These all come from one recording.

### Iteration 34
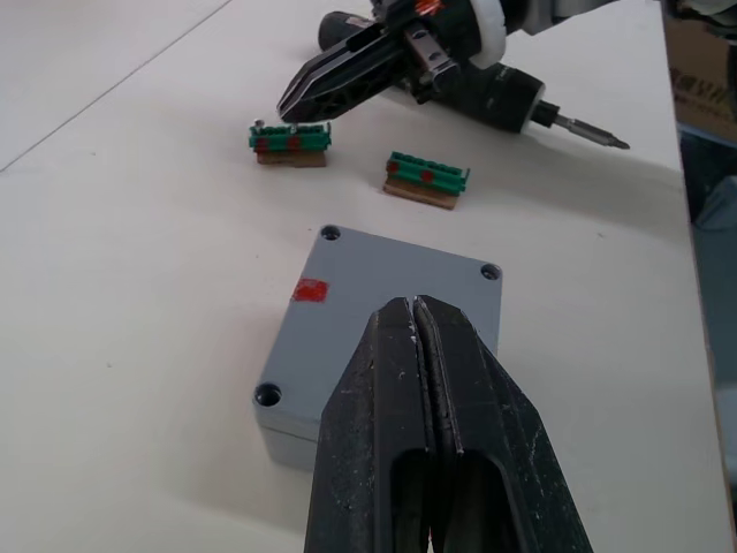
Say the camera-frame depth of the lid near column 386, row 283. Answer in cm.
16.3

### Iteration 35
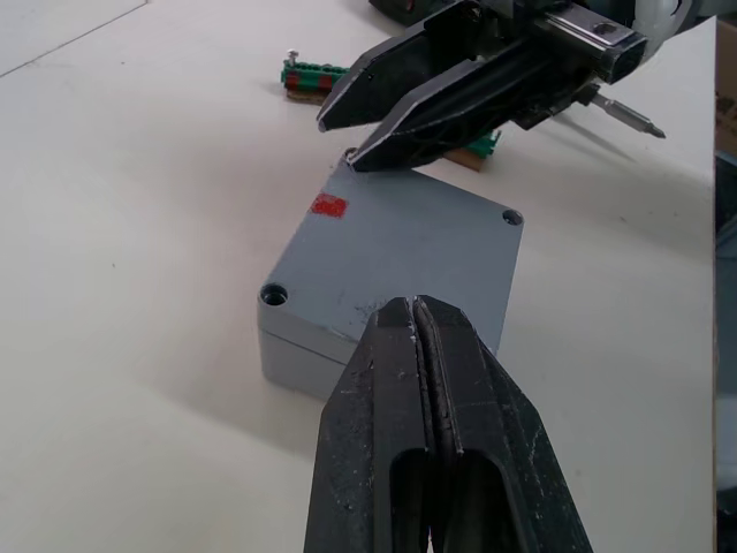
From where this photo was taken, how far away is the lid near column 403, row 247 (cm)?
14.6
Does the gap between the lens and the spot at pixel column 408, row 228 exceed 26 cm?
No.
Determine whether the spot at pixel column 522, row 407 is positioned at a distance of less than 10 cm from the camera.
Yes.
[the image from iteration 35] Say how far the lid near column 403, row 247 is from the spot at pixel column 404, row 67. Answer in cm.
7.3
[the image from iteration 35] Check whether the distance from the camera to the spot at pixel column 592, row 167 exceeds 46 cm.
No.
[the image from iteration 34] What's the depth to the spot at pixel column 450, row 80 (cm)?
21.2
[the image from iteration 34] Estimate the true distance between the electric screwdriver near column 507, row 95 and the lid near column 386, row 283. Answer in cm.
20.1
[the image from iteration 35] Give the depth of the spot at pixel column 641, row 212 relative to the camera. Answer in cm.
27.5
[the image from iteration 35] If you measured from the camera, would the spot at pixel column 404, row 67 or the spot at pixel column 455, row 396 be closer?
spot at pixel column 455, row 396
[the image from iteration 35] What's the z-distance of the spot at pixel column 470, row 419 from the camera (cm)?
6.0
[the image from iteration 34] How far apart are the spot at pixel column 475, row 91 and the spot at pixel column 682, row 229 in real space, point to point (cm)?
16.1
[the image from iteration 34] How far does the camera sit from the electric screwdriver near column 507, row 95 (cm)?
29.8
